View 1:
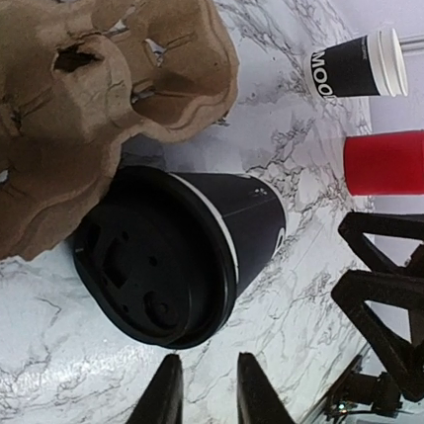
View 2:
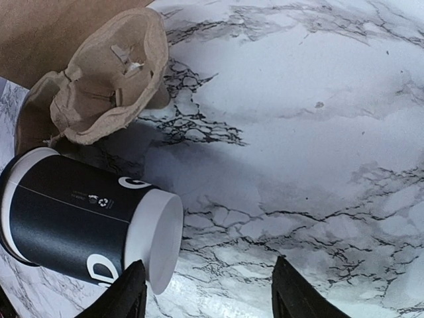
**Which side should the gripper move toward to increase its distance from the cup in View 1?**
left

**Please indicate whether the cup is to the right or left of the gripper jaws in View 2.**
left

